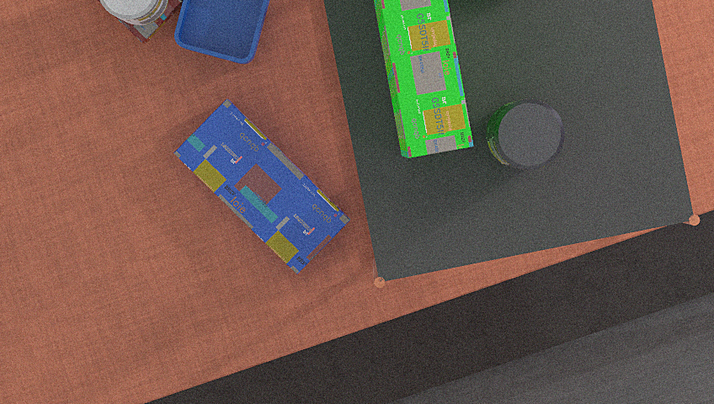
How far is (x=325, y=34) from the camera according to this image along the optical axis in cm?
230.5

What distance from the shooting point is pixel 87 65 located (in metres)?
2.306

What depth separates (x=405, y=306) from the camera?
231.4 centimetres

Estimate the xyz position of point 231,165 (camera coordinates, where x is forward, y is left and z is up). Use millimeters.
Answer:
(2275, 142, 42)

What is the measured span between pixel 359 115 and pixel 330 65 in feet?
1.099

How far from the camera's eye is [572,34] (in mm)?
1978

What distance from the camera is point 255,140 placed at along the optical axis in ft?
7.460

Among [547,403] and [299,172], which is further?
[547,403]

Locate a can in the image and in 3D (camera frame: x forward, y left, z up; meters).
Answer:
(525, 134), at (1.859, -0.156, 0.063)

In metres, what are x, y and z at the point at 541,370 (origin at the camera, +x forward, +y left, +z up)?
(2.753, -0.254, -0.232)

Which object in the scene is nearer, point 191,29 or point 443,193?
point 443,193

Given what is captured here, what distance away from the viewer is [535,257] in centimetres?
231.2

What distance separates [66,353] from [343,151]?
397mm

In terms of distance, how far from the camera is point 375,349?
116.31 inches

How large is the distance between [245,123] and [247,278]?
0.182 metres

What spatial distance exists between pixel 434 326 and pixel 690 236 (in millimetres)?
399

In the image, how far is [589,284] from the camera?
9.682ft

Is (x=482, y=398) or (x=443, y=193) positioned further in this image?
(x=482, y=398)
